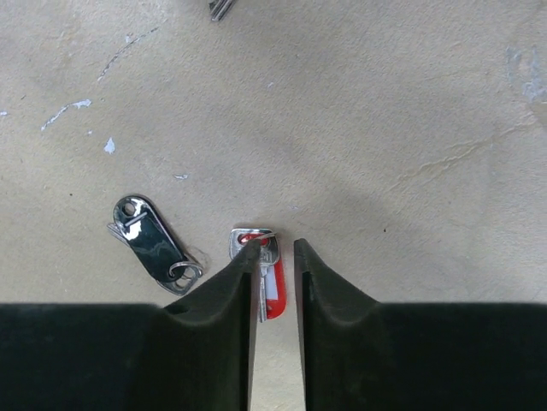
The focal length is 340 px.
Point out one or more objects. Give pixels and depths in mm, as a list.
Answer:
- black-tagged key (151,244): 168 mm
- red-tagged key (271,291): 171 mm

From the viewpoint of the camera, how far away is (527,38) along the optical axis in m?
0.127

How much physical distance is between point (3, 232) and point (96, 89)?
99 millimetres

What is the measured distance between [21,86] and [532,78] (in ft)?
0.722

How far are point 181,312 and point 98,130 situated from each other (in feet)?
0.400

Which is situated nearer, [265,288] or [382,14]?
[382,14]

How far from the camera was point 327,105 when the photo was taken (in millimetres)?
142

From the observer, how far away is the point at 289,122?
0.480ft

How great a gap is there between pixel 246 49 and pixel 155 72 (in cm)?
4.2

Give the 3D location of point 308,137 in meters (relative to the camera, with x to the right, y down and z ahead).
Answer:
(0.013, -0.032, 0.147)

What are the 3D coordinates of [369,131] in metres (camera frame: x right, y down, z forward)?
(0.039, -0.034, 0.144)

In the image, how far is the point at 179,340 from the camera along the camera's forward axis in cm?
4.7

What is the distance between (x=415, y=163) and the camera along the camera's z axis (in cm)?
14.6

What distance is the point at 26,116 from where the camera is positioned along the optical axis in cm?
15.7

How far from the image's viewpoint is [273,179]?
155 millimetres

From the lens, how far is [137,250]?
0.558ft

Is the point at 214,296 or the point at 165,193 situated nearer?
the point at 214,296

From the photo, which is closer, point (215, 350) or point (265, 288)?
point (215, 350)
